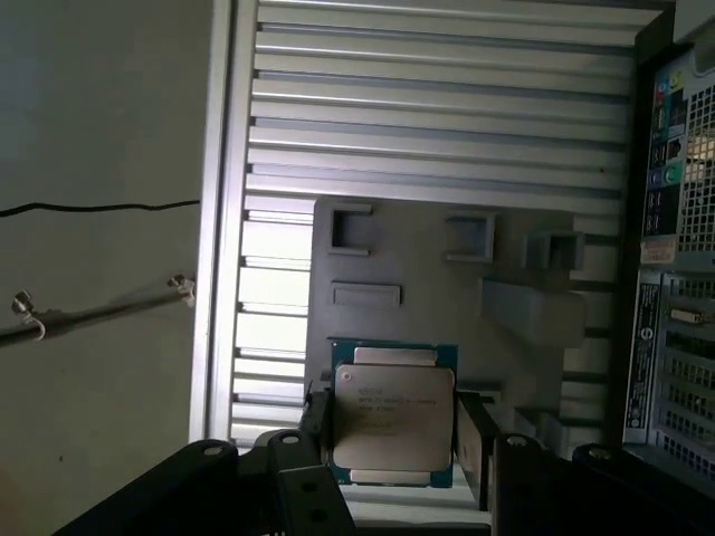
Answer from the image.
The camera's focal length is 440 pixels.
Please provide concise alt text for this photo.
A black robotic gripper with a computer processor between its jaws above a grey fixture on a slatted metal surface.
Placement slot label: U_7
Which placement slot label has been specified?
The specified placement slot label is U_7.
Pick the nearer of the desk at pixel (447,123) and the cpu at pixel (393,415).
Looks like the cpu.
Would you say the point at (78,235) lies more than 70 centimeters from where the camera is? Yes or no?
Yes.
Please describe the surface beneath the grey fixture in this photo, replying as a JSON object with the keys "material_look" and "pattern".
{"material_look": "silvery metal", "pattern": "parallel slats or grooves"}
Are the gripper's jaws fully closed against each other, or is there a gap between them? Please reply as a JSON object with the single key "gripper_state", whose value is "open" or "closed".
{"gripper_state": "open"}
